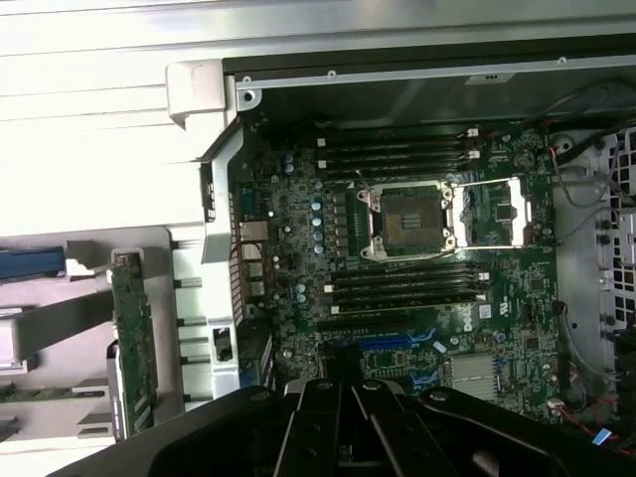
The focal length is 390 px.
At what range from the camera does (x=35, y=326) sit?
0.895 feet

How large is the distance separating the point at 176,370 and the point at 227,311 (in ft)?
0.689

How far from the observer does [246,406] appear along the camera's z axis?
0.096 metres

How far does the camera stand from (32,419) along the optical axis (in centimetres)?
39.4

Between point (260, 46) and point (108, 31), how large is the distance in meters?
0.154

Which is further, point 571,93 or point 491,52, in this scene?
point 571,93

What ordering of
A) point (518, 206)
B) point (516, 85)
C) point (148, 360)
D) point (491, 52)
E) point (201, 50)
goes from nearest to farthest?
1. point (491, 52)
2. point (516, 85)
3. point (518, 206)
4. point (148, 360)
5. point (201, 50)

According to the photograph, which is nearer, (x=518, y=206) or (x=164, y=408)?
(x=518, y=206)

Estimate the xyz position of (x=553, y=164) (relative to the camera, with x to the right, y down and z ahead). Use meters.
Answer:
(0.227, -0.076, 0.373)

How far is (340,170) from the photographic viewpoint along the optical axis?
37.4cm

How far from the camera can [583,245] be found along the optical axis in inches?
15.57

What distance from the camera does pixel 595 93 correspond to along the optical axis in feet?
0.987

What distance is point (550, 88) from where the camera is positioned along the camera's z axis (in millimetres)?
286

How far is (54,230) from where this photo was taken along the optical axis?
39.6 centimetres

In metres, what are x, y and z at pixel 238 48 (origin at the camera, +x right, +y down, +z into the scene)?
(-0.078, -0.195, 0.388)

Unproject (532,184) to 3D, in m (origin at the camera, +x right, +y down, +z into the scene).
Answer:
(0.212, -0.058, 0.382)

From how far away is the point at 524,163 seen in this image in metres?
0.379

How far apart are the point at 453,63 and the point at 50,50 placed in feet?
1.294

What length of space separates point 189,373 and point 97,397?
0.280 feet

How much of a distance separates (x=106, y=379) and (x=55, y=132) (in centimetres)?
25.5

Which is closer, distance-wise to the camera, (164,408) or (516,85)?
(516,85)

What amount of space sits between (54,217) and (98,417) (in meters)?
0.207

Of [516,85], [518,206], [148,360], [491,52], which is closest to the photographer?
[491,52]
